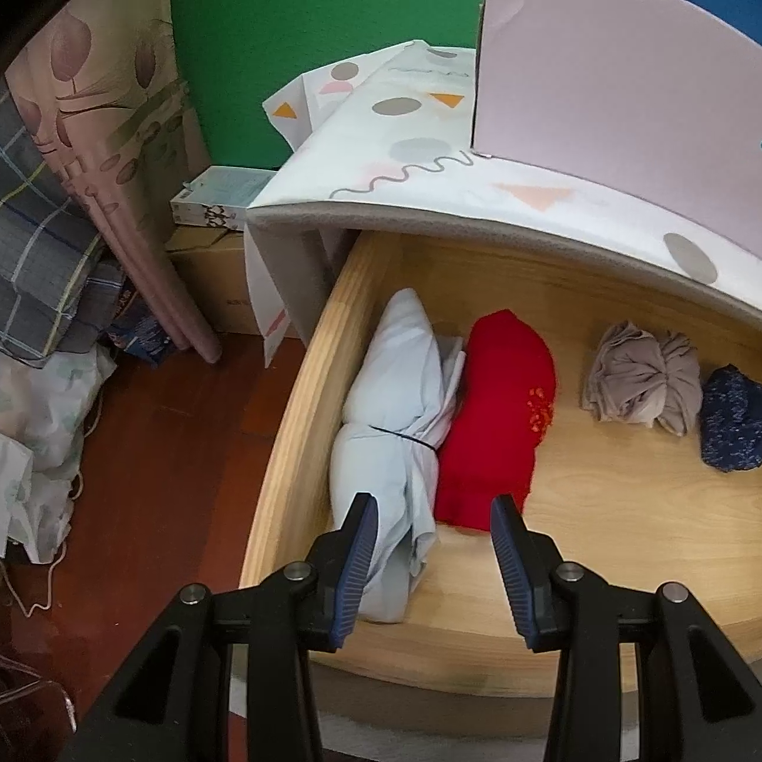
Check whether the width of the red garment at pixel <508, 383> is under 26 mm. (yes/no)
No

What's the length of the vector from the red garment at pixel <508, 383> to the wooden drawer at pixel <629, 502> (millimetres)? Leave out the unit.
120

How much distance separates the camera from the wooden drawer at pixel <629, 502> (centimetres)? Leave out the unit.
20.7

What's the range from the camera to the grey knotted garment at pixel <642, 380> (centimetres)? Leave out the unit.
20.0

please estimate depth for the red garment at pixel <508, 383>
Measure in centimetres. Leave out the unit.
18.5

